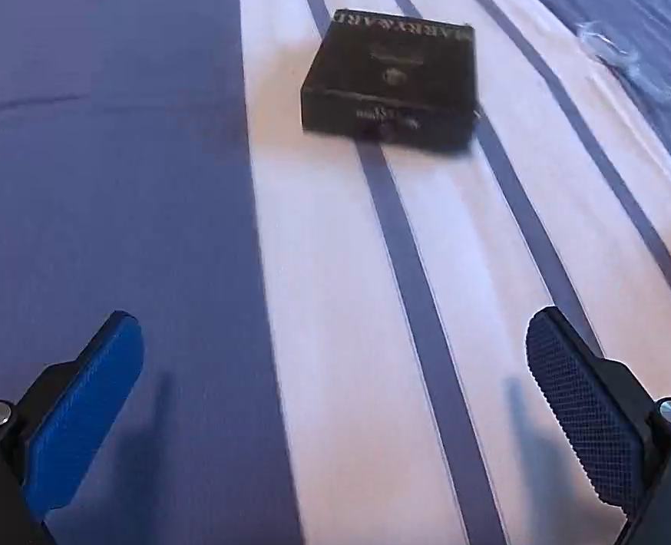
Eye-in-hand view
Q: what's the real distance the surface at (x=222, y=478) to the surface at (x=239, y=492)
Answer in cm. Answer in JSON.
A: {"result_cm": 0.6}
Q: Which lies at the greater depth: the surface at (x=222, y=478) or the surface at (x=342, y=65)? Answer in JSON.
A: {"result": "surface at (x=342, y=65)"}
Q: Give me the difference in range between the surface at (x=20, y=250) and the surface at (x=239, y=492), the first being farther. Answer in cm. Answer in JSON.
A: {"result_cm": 3.2}
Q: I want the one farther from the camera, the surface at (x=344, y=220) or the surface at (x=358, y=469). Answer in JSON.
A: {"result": "surface at (x=344, y=220)"}
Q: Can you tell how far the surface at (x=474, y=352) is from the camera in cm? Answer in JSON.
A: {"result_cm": 14.3}
